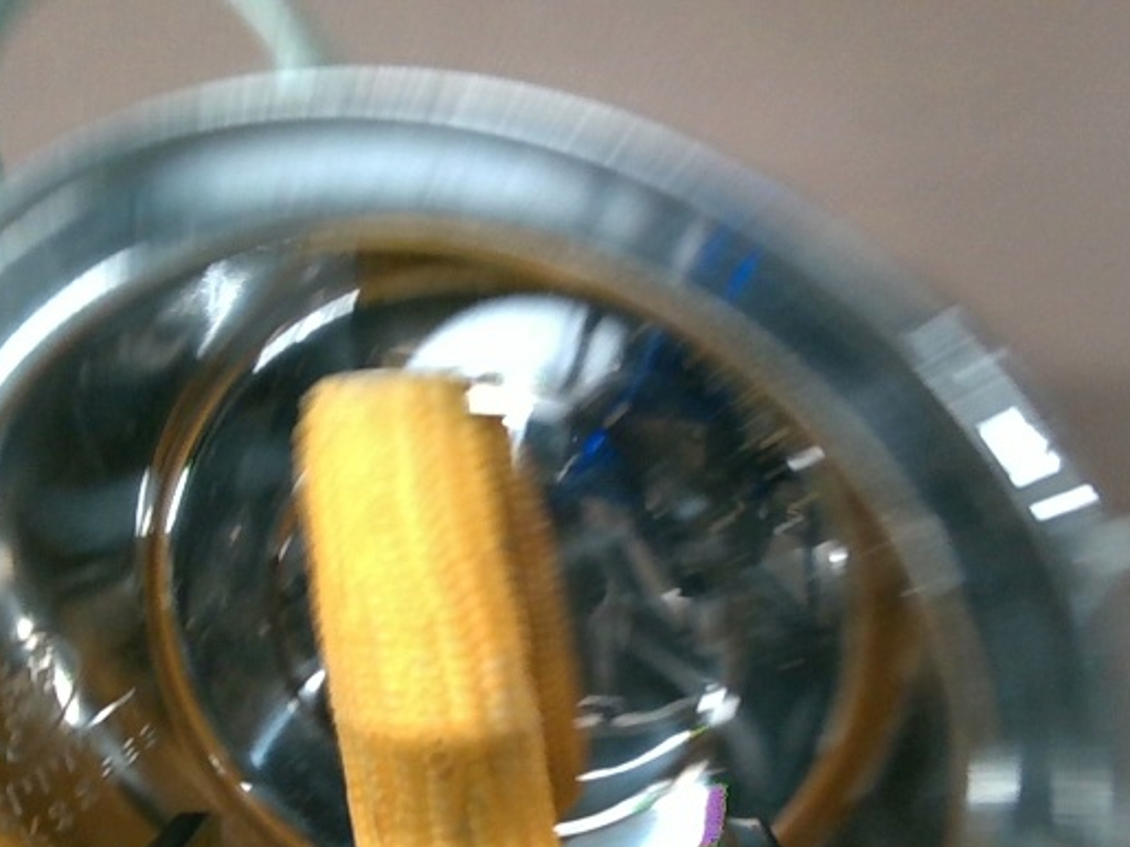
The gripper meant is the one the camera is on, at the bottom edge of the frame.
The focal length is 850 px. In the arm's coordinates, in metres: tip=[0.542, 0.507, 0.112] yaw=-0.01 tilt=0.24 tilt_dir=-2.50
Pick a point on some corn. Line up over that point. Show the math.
Corn: at (431, 701)
Where the gripper would land: (485, 827)
Error right in the image ≈ -0.009 m
Error up in the image ≈ 0.027 m
Image right, in the arm's axes = (cos(yaw), sin(yaw)) = (cos(-0.01), sin(-0.01)) = (1.000, -0.010)
Image up, in the arm's axes = (-sin(yaw), cos(yaw)) = (0.010, 1.000)
Move = error right · image right + error up · image up = -0.009 · (1.000, -0.010) + 0.027 · (0.010, 1.000) = (-0.009, 0.027) m
Goal = tip + move = (0.542, 0.507) + (-0.009, 0.027) = (0.533, 0.534) m
Distance to move = √((-0.009)² + 0.027²) = 0.028 m
Lined up already (within 0.02 m)? 0.028 ≥ 0.02, so no
